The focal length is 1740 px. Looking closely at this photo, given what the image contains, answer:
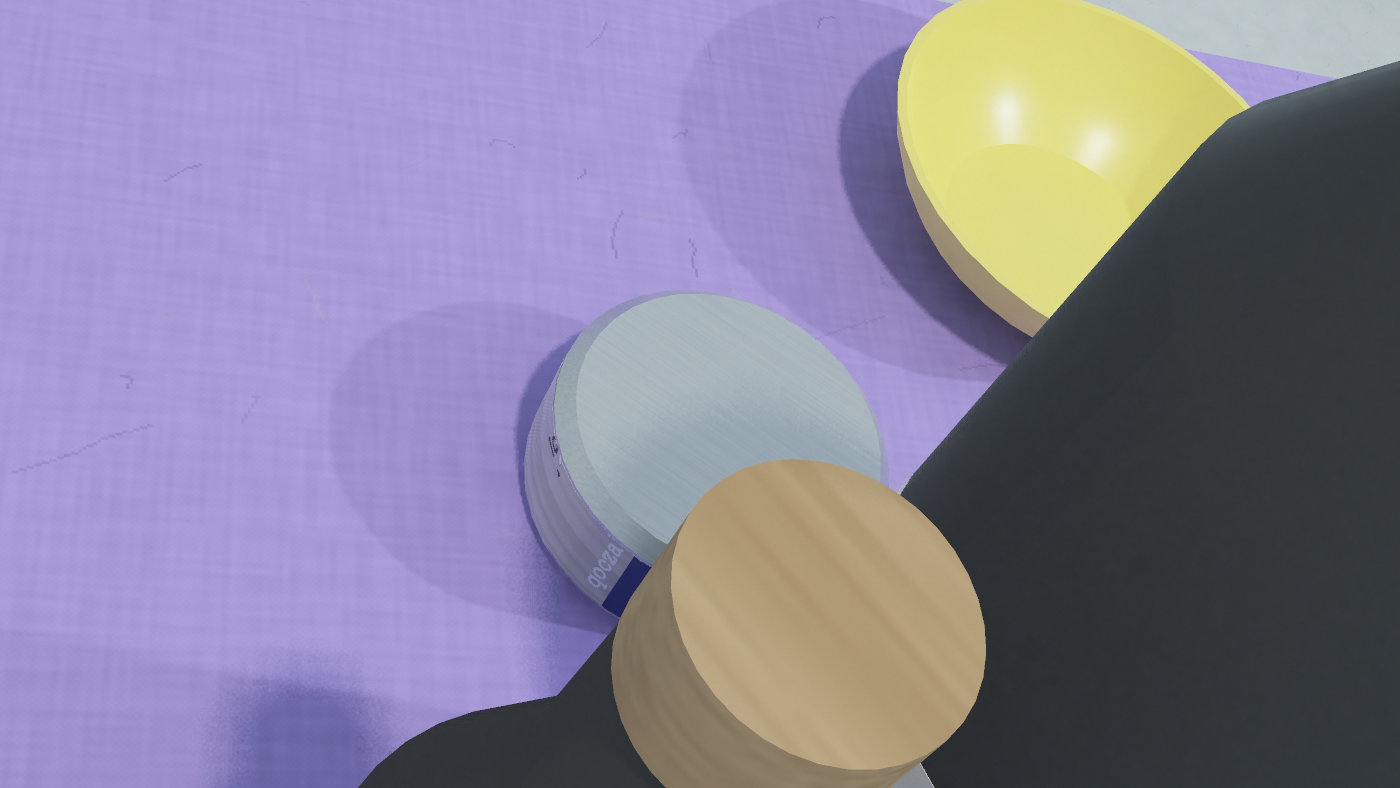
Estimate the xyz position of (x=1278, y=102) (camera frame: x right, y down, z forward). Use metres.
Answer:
(0.068, -0.034, 0.205)

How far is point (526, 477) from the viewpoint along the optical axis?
1.374 feet

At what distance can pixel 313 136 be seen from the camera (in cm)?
46.1

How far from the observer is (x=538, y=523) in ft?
1.355

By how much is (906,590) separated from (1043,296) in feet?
1.227

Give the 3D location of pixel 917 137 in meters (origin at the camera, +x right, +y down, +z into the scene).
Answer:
(0.064, -0.076, 0.515)

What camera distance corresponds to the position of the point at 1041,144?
554 millimetres

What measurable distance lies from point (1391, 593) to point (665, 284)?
0.317 meters

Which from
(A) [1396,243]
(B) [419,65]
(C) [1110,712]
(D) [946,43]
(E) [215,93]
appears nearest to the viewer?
(A) [1396,243]

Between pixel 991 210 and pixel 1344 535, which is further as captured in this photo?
pixel 991 210

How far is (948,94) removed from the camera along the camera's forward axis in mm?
532

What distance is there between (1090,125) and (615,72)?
0.513 feet

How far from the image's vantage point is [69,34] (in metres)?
0.451

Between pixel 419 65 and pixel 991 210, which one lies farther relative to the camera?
pixel 991 210

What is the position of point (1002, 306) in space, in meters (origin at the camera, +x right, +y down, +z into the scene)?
(0.083, -0.024, 0.476)

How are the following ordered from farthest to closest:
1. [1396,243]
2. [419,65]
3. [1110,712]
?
1. [419,65]
2. [1110,712]
3. [1396,243]

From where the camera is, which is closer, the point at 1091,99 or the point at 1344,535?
the point at 1344,535

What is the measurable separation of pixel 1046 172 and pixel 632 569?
0.228m

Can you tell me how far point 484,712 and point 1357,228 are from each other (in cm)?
12.1

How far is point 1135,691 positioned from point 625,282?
287 mm

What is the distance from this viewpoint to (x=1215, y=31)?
2125 mm

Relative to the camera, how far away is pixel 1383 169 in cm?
17.7

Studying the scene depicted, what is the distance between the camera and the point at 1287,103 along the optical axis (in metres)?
0.202
